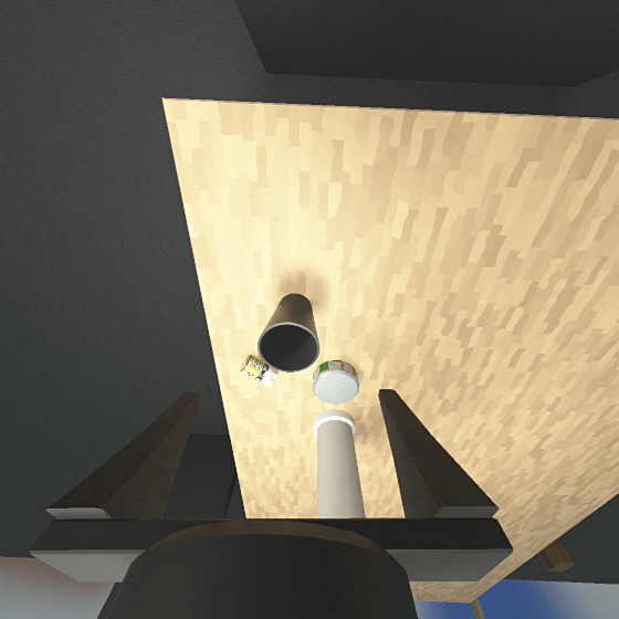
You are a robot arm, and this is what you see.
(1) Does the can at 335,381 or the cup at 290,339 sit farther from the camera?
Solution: The can
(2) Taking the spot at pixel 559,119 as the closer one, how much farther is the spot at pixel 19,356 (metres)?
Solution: 1.185 m
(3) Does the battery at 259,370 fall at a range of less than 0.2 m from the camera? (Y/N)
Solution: N
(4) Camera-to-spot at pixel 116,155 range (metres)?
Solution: 0.925 m
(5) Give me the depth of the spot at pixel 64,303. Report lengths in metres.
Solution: 1.255 m
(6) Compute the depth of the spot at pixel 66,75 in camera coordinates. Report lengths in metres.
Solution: 0.815 m
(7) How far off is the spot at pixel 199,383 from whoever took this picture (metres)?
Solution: 1.519 m
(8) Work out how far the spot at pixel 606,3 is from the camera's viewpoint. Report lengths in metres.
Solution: 0.449 m
